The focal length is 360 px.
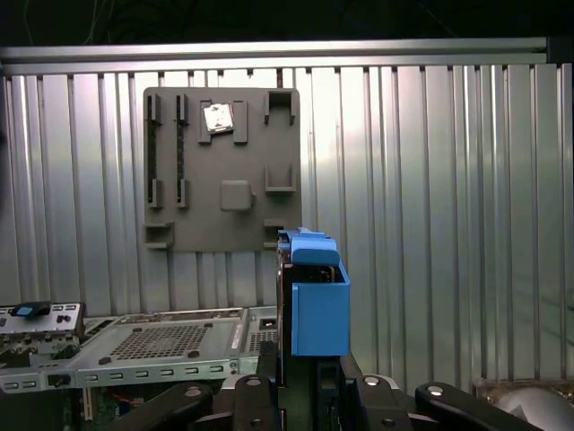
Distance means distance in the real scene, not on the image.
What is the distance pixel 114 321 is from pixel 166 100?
0.29 meters

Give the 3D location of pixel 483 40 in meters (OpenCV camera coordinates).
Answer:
(0.276, -0.251, 0.491)

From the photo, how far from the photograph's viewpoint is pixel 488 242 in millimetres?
504

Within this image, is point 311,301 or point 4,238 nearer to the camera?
point 311,301

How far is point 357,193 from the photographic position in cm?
49.2

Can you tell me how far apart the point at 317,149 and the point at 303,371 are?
1.296 feet

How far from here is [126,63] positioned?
1.546ft

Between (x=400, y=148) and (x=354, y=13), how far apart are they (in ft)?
3.52

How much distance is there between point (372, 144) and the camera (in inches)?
19.34

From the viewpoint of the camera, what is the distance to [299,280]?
0.410 feet

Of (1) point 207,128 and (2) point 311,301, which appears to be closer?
(2) point 311,301

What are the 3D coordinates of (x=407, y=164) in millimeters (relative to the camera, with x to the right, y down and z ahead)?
(168, -78, 495)

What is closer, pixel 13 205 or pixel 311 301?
pixel 311 301

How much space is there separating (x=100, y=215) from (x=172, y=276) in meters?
0.13

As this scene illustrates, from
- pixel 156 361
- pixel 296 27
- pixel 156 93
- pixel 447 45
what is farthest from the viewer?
pixel 296 27

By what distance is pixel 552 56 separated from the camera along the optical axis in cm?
49.9

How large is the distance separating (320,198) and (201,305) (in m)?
0.22

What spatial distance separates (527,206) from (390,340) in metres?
0.28

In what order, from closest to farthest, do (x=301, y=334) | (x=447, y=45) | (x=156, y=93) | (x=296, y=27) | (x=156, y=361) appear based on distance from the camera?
(x=301, y=334), (x=156, y=361), (x=156, y=93), (x=447, y=45), (x=296, y=27)

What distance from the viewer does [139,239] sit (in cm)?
48.0

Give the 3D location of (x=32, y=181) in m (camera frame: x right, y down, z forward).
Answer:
(-0.341, -0.052, 0.470)

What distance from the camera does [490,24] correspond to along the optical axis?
134.8cm

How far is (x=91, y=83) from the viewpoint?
470 millimetres
